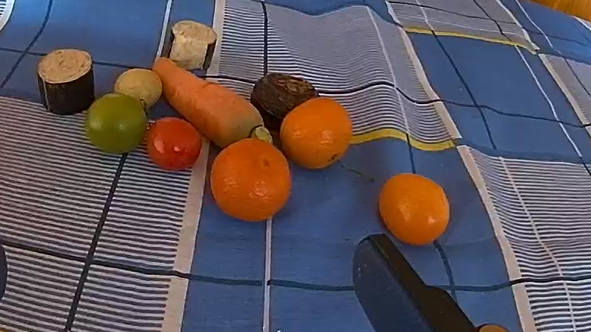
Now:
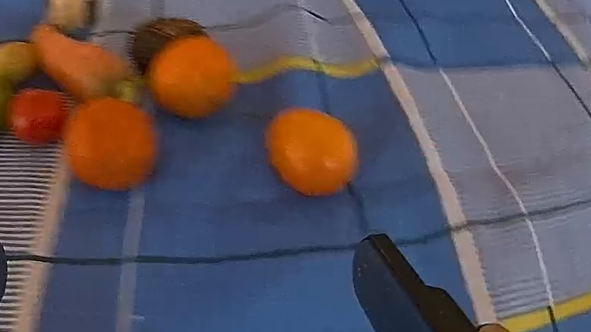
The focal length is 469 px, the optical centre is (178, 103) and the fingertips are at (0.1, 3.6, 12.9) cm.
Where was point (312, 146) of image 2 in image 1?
[419, 204]
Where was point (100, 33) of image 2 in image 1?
[214, 75]
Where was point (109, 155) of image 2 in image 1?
[257, 191]
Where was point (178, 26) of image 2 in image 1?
[294, 83]
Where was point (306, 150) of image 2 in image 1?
[413, 207]
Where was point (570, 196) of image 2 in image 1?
out of view
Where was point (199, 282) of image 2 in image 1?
[326, 305]
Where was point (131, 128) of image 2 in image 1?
[278, 171]
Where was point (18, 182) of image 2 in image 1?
[150, 201]
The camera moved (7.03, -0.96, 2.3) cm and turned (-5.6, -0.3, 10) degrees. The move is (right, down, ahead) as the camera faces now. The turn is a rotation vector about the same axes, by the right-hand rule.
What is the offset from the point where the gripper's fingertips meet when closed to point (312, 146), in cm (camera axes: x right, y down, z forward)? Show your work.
In image 1: (419, 204)
Lens distortion: too large to triangulate
Estimated depth ≈ 18.2 cm
Right of the camera ≈ 5.4 cm
Down from the camera ≈ 1.7 cm
From the fingertips = (right, down, depth) − fingertips = (5.4, 1.7, 18.2) − (0.1, 3.6, 12.9) = (5.3, -1.9, 5.3) cm
Would closing now pinch that exact spot? no
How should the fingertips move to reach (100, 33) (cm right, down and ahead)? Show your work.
In image 1: (214, 75)
Lens distortion: small
With the camera's turn undone = (214, 75) rotated by (5.6, 0.3, -10) degrees = (207, 23)
Disparity in x = 207 − 100 = 107 px
Pixels from centre = 207 − 178 = 29 px
Depth = (focal length × move right − pixels from centre × move ahead) / disparity = (469 × 7.03 − 29 × 2.3) / 107 = (3297.07 − 66.7) / 107 = 3230.37 / 107 = 30.2 cm
Right of the camera = (x − centre x) × depth / focal length = (100 − 178) × 30.2 / 469 = -5.0 cm
Down from the camera = (y − centre y) × depth / focal length = (33 − 103) × 30.2 / 469 = -4.5 cm
From the fingertips = (right, down, depth) − fingertips = (-5.0, -4.5, 30.2) − (0.1, 3.6, 12.9) = (-5.1, -8.1, 17.3) cm
Would closing now pinch that exact spot? no
